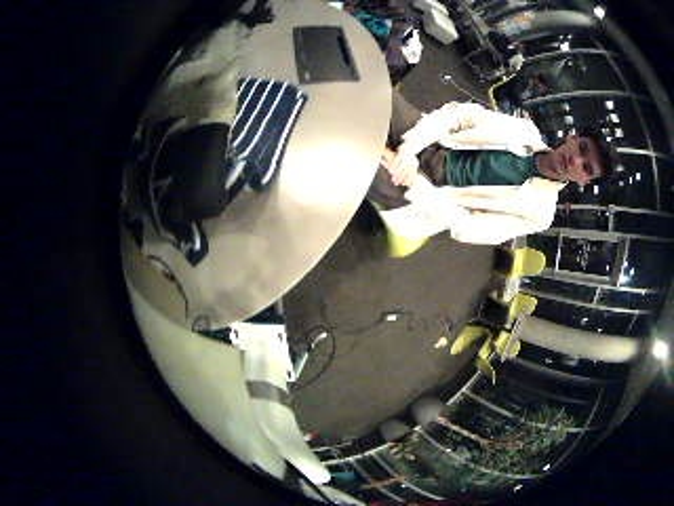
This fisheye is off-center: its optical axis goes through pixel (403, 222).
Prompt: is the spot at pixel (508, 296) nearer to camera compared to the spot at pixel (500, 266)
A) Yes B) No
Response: B) No

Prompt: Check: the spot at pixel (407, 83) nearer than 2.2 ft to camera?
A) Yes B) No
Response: B) No

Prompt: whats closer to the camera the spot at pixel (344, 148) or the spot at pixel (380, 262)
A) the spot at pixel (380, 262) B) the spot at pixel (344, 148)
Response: B) the spot at pixel (344, 148)

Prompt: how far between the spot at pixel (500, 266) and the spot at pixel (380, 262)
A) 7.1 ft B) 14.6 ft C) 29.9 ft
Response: A) 7.1 ft

